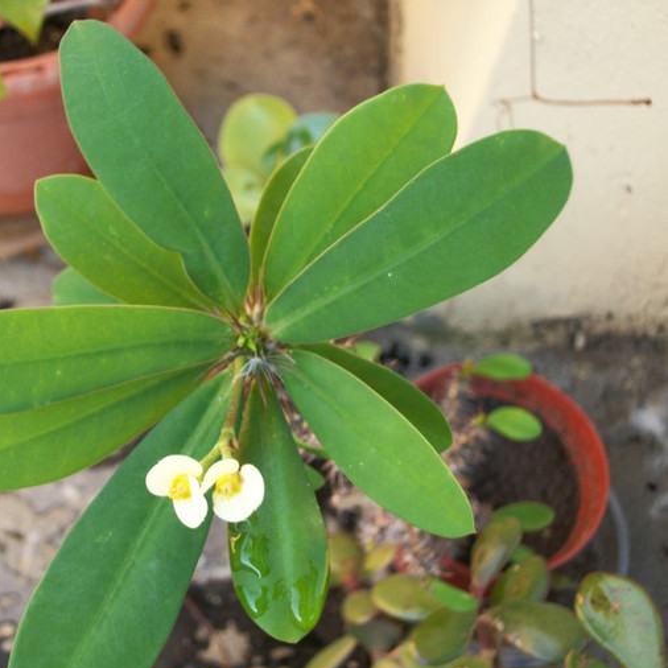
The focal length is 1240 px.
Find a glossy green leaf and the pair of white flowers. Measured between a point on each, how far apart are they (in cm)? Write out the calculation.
Glossy green leaf: pixel (53, 355), depth ~ 42.8 cm
Pair of white flowers: pixel (194, 490), depth ~ 40.9 cm
Gap in the image plane ~ 6.6 cm
Depth gap = 42.8 - 40.9 = 1.9 cm
Straight-line distance = sqrt(gap in the image plane**2 + depth gap**2) = sqrt(6.6**2 + 1.9**2) = 6.9 cm
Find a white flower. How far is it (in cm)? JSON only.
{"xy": [180, 487], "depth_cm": 41.2}
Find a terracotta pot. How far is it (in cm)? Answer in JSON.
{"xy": [565, 432], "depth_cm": 68.8}
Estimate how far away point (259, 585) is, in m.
0.438
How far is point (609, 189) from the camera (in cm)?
65.0
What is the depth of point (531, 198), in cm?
41.1
